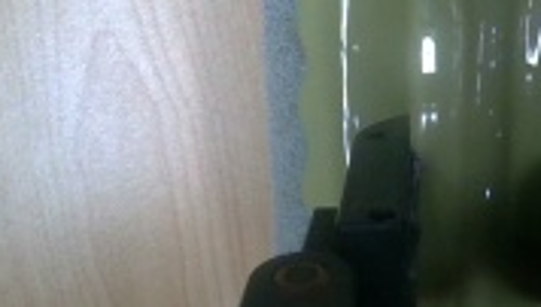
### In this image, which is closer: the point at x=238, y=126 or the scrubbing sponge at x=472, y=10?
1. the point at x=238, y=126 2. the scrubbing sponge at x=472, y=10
2.

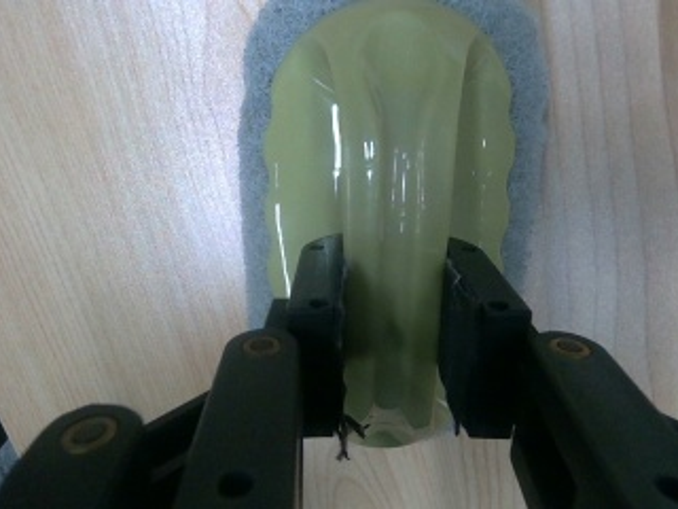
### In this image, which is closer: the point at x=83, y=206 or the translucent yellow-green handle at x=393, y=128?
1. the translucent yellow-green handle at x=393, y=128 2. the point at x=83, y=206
1.

